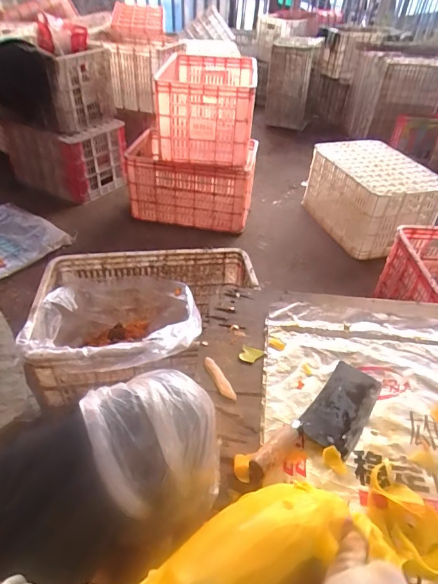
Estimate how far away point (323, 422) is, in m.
0.568
